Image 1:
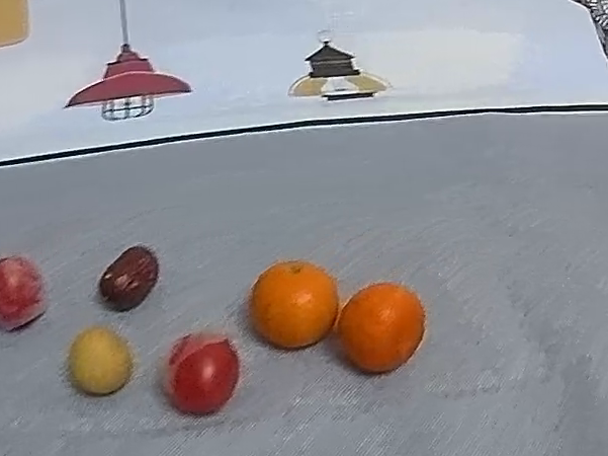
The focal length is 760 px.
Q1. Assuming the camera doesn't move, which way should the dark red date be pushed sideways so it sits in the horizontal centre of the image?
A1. Right.

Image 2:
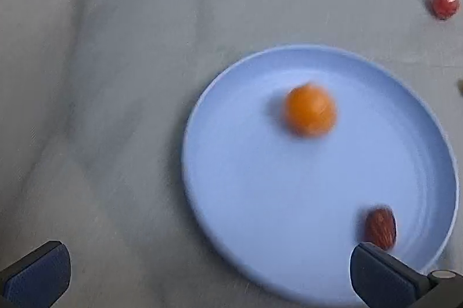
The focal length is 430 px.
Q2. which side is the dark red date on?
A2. Right.

